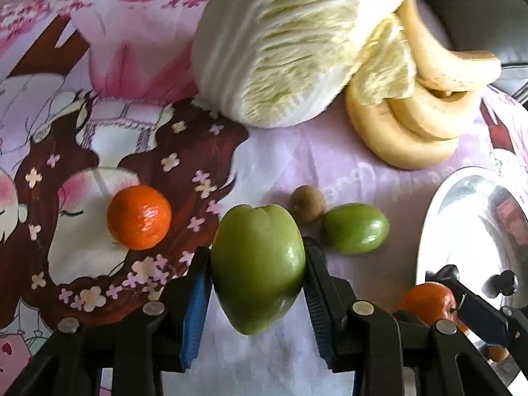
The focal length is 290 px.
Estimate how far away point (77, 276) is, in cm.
15.6
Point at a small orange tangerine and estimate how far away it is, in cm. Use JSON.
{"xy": [138, 216], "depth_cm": 15.5}
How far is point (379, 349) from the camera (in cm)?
6.0
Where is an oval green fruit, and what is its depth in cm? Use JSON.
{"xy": [355, 228], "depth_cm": 17.9}
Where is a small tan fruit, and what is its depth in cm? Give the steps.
Pixel: (306, 205)
Opposite edges: (297, 188), (316, 220)
Apparent size = sqrt((316 - 297)^2 + (220 - 188)^2) = 37 px
True size ≈ 2.6 cm
Distance from the camera = focal length * true size / apparent size = 290 * 2.6 / 37 = 20.4 cm
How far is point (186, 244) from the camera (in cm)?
18.2
